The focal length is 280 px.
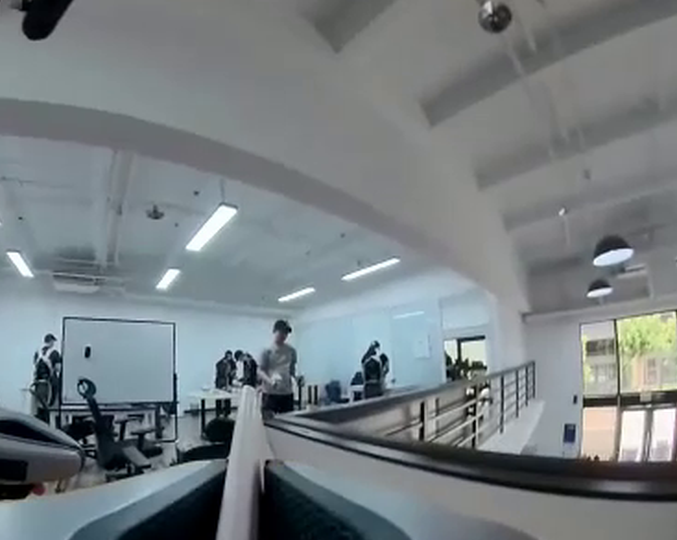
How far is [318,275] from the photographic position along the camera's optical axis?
6.433 metres

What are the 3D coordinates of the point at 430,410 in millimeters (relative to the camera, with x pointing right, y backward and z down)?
(791, -2102, 1076)

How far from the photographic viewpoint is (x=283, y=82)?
5.240 ft

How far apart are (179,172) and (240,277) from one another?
11.183ft

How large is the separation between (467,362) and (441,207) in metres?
3.426

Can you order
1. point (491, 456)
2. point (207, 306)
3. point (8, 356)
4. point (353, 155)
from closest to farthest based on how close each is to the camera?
point (491, 456), point (353, 155), point (8, 356), point (207, 306)

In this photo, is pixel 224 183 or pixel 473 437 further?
pixel 224 183

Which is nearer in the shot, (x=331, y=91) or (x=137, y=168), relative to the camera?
(x=331, y=91)

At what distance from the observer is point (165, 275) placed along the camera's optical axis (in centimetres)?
441.6

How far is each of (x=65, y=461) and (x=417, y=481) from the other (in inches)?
27.27

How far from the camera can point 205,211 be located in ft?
13.087

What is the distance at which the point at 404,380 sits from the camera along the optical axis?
17.006 ft

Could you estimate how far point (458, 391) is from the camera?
8.587 feet

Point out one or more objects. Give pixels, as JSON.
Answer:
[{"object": "calculator", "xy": [238, 505]}]

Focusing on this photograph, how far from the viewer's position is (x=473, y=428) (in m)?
2.763

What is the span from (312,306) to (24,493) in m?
6.731

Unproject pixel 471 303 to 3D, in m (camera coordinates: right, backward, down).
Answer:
(2.437, -5.144, 0.531)

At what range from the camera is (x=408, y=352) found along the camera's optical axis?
5335 millimetres
